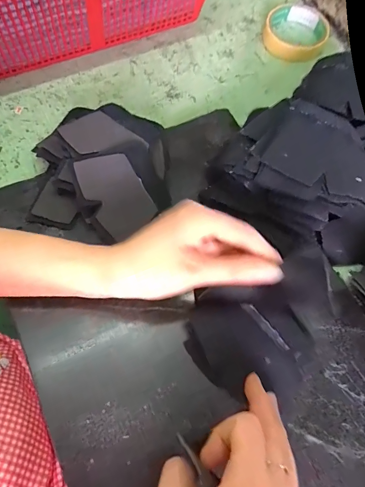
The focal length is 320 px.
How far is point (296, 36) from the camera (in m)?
0.446
